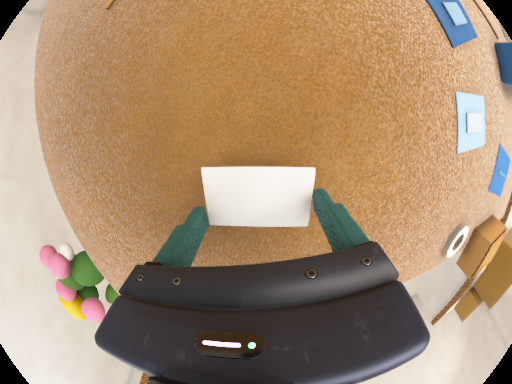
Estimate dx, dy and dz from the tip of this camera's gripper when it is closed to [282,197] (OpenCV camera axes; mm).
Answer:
(19, -9, -9)

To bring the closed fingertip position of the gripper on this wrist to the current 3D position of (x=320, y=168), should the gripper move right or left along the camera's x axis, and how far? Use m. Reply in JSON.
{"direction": "right", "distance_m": 0.066}

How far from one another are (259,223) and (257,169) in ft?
0.161

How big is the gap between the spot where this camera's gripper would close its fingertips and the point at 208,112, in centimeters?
10.4

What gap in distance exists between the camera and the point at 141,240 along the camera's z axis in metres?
0.236

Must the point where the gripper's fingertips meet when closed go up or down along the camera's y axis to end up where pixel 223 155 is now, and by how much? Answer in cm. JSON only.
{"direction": "up", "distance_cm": 5.1}

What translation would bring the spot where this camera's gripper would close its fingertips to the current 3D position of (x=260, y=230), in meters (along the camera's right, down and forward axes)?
(0.004, 0.033, 0.062)

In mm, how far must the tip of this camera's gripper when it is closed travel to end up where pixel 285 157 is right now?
61

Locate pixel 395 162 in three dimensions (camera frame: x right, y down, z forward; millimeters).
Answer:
(170, -36, 170)

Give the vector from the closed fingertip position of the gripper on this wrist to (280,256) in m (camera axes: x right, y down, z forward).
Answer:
(0.031, 0.074, 0.080)

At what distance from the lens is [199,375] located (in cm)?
2.3

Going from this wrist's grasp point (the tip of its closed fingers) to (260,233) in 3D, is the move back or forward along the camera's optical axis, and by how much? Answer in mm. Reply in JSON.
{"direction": "forward", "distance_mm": 64}

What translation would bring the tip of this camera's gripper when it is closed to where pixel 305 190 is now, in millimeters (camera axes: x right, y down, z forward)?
(38, -15, -13)

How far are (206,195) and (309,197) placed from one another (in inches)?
3.34

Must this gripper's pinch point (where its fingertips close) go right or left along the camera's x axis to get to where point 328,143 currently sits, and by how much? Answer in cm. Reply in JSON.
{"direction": "right", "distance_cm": 7.2}

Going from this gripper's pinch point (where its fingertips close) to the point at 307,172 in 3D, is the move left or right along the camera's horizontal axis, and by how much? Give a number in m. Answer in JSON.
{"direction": "right", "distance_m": 0.038}

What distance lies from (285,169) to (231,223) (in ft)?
0.219

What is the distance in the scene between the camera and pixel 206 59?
13.7 cm

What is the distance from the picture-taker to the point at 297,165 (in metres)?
0.179

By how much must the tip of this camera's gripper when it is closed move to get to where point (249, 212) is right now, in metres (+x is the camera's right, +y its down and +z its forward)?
(-0.007, 0.003, -0.002)
